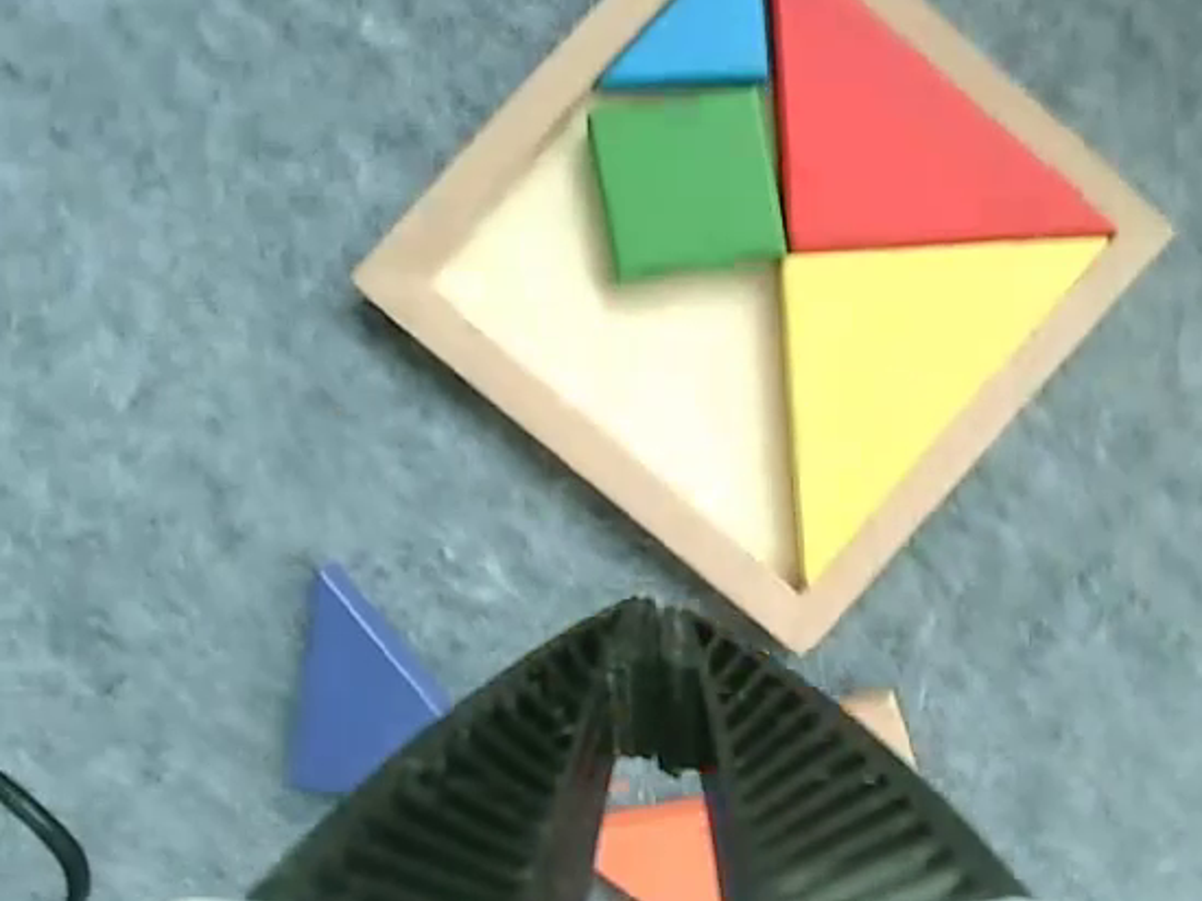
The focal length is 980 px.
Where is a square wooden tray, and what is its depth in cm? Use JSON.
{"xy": [593, 368], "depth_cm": 20.4}
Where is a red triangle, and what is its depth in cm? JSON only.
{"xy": [884, 125], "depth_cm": 20.0}
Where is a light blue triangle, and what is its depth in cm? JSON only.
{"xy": [700, 38], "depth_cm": 19.7}
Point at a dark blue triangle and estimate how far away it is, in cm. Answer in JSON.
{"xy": [350, 685], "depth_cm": 19.5}
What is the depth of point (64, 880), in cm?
20.3
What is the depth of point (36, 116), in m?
0.197
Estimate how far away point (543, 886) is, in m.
0.083
